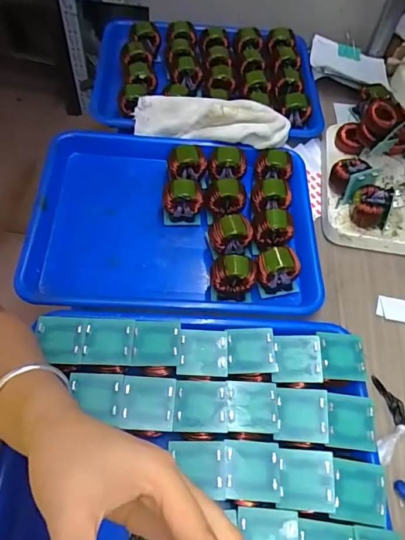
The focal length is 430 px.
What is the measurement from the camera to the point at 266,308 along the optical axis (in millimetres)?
458

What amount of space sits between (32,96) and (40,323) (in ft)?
5.408

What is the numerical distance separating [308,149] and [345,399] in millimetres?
382

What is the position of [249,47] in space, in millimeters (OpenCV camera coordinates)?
(74, -355, 683)

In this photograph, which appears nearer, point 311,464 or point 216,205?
point 311,464

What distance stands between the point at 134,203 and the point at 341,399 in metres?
0.341

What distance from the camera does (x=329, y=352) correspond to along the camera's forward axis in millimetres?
410

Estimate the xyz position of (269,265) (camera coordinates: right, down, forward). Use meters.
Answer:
(0.073, -0.005, 0.466)

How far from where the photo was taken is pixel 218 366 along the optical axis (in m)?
0.399

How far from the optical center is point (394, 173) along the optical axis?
58.3cm

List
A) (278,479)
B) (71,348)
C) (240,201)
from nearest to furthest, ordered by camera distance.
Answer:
(278,479), (71,348), (240,201)

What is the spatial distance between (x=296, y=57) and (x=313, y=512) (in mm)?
626

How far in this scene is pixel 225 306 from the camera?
454 millimetres

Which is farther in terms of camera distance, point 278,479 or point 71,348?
point 71,348

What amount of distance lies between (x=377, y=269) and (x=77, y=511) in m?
0.450

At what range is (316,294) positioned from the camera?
466 millimetres

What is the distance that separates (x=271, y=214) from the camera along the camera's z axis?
493 millimetres

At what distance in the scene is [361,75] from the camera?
73.5cm

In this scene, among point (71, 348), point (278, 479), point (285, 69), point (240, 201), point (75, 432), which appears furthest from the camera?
point (285, 69)

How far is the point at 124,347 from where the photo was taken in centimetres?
39.8

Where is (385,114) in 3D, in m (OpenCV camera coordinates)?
(0.237, -0.200, 0.552)

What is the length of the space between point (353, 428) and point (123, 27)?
69.7 centimetres

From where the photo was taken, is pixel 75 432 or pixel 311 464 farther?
pixel 311 464
